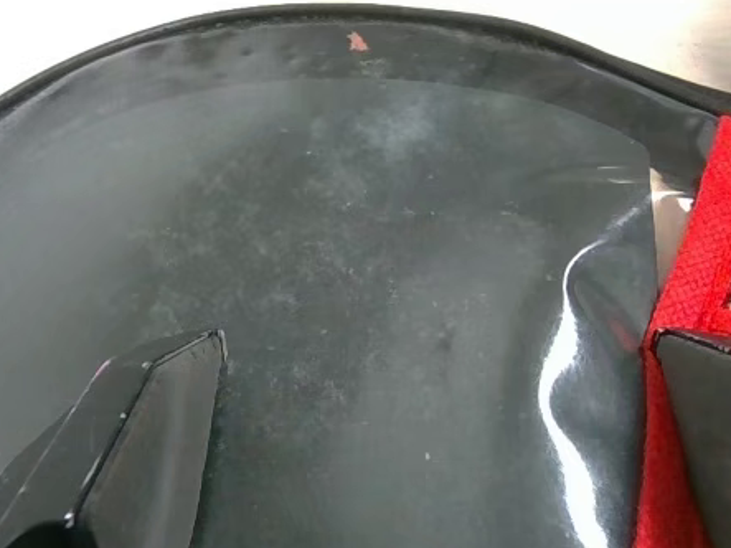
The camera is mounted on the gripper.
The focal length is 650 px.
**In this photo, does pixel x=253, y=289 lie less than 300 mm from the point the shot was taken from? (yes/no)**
Yes

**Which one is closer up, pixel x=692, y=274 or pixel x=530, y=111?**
pixel x=692, y=274

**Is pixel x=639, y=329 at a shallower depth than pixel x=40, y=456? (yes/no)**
No

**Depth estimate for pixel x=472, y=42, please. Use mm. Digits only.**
145

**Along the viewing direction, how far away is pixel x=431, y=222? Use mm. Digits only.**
125

